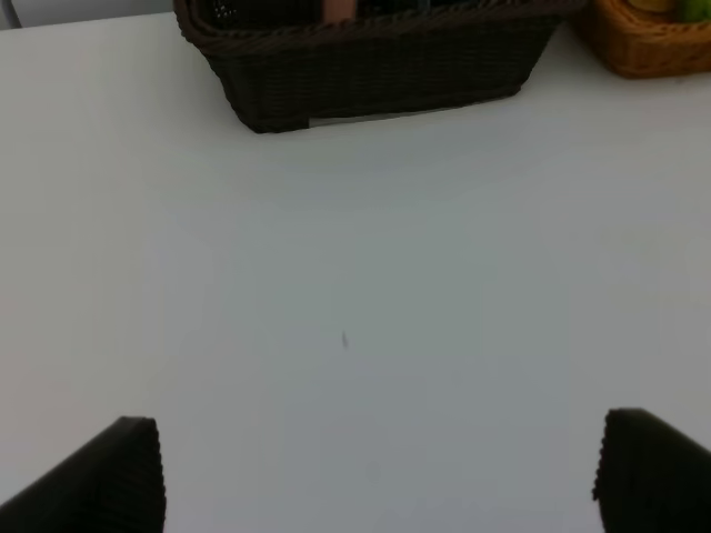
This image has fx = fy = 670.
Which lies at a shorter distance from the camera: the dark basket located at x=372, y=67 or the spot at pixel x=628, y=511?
The spot at pixel x=628, y=511

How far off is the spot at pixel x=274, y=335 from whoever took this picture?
41.9 centimetres

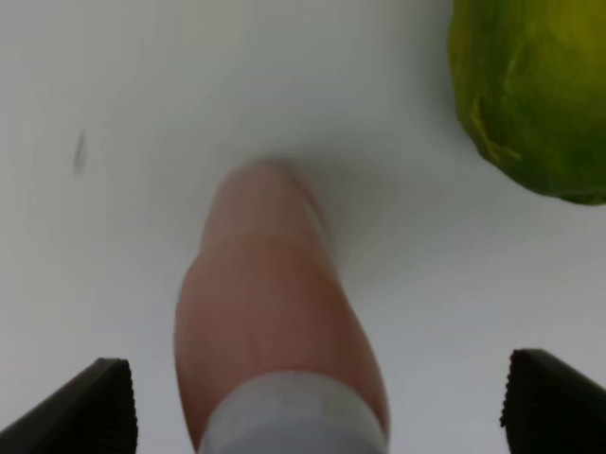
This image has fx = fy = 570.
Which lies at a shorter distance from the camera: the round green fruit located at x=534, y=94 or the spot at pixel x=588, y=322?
The round green fruit located at x=534, y=94

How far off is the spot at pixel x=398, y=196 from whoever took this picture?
16.4 centimetres

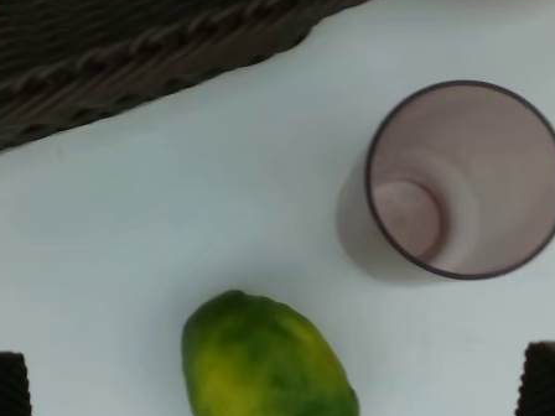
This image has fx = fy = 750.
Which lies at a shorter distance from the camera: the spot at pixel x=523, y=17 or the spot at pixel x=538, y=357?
The spot at pixel x=538, y=357

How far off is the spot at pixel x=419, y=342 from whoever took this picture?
33.4 centimetres

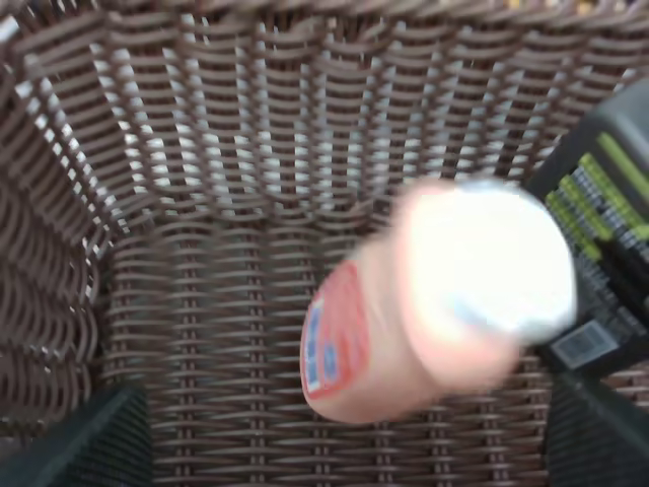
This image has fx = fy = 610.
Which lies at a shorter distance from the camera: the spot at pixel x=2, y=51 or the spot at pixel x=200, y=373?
The spot at pixel x=2, y=51

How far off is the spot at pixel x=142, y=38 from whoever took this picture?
19.8 centimetres

